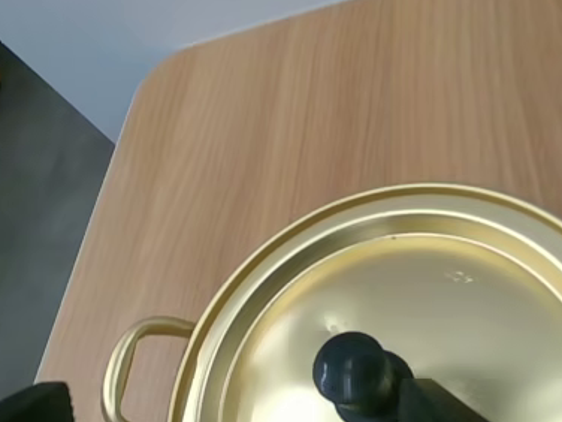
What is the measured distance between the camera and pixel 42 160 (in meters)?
1.983

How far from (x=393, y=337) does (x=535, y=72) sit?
203 millimetres

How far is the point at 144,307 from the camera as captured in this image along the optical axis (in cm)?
36.0

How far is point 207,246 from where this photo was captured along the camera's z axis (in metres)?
0.366

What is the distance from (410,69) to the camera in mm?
370

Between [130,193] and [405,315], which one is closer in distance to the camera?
[405,315]

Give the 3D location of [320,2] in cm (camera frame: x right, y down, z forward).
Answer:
(3.0, -15.6, 44.8)

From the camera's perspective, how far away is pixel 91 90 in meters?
0.564

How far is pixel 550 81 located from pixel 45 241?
164.8 centimetres

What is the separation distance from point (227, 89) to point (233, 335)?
10.19 inches

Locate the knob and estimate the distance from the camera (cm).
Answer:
[356,379], 15.9 cm

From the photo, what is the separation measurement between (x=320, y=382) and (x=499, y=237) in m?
0.083

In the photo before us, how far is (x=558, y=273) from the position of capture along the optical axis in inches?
7.19

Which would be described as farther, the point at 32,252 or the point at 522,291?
the point at 32,252

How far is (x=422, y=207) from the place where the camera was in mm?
218

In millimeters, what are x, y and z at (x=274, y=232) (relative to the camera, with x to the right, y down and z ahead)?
(-4, 13, 346)

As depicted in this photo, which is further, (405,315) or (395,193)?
(395,193)

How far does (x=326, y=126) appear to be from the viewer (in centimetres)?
37.6
